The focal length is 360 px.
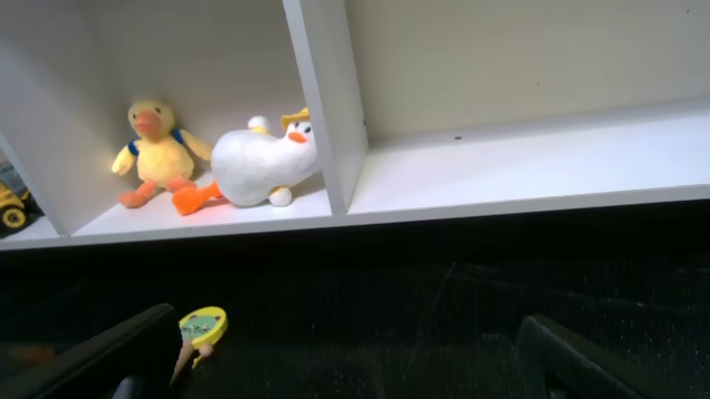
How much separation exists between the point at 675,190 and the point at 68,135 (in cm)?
58.0

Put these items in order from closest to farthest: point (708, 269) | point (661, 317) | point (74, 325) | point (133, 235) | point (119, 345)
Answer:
point (119, 345)
point (661, 317)
point (708, 269)
point (133, 235)
point (74, 325)

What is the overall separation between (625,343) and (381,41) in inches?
15.06

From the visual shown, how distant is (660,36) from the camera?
402 mm

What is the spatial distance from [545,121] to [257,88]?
357mm

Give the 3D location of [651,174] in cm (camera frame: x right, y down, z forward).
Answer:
(24.5, -2.3, 29.5)

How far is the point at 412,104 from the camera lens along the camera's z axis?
0.47 meters

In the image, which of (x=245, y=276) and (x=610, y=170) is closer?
(x=610, y=170)

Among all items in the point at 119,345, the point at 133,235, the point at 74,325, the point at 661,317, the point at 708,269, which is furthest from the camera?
the point at 74,325

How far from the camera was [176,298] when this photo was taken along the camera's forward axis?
15.97 inches

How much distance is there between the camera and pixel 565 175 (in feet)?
1.04

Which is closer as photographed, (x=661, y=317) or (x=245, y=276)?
(x=661, y=317)

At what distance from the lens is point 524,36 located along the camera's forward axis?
0.42 meters

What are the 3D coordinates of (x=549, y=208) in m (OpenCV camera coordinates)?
(0.160, 0.005, 0.295)

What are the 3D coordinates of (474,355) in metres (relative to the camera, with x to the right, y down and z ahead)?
(0.092, 0.116, 0.276)

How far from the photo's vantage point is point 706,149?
316mm

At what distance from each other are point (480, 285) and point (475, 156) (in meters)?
0.14

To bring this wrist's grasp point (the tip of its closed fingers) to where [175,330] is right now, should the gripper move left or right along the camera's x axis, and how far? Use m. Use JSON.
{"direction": "left", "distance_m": 0.048}

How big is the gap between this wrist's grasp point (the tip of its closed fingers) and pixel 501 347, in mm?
226

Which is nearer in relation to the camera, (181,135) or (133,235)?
(133,235)

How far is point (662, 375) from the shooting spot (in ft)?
0.78

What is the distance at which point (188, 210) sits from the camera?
37.9cm

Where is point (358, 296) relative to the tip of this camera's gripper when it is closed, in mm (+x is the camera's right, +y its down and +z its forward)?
(5, 61, 255)

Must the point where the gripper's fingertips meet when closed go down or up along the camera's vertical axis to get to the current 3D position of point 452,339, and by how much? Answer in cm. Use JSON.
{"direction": "down", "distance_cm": 8.0}

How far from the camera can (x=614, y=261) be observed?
334 mm

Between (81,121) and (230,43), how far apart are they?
194 mm

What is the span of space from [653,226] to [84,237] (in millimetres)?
591
